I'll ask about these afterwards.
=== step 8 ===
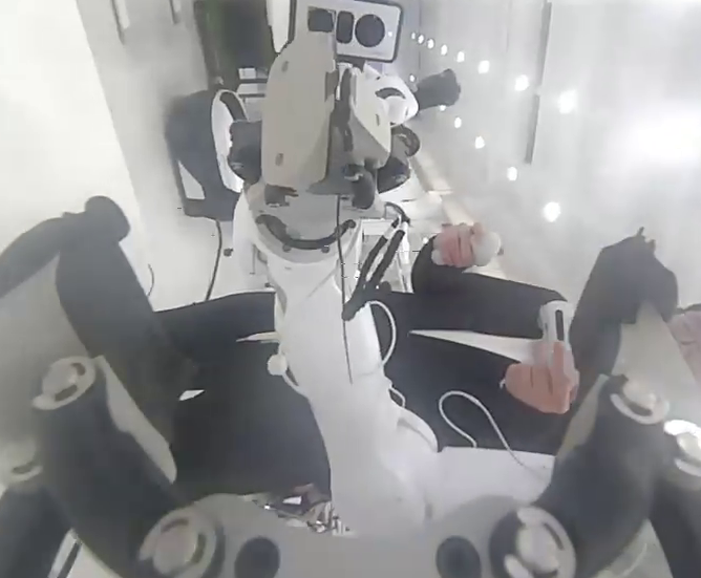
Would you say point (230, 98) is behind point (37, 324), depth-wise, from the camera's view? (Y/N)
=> Y
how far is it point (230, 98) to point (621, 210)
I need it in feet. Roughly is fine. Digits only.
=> 13
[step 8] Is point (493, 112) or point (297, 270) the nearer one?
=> point (297, 270)
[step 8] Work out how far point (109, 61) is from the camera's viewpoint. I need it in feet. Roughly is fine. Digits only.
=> 6
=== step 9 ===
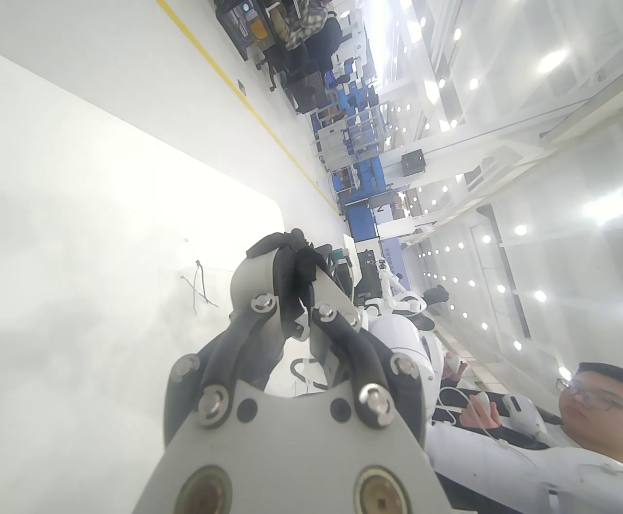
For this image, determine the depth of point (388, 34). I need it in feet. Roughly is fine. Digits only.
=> 15
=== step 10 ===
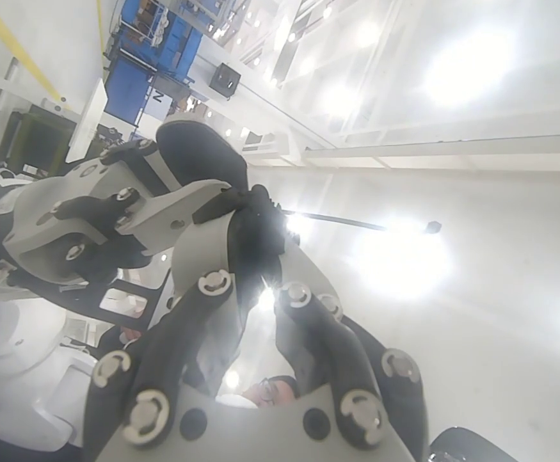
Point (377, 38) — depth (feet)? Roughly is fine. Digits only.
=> 15
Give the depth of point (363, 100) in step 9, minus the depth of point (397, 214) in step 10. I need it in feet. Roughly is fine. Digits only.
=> 4
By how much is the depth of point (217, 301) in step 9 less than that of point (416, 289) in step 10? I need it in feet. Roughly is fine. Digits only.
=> 9
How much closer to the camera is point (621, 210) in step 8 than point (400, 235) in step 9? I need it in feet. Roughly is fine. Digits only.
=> 5
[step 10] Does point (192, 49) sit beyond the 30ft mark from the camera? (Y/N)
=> N
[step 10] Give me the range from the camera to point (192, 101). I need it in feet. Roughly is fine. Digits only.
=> 20
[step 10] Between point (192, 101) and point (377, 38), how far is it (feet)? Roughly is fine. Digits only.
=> 13
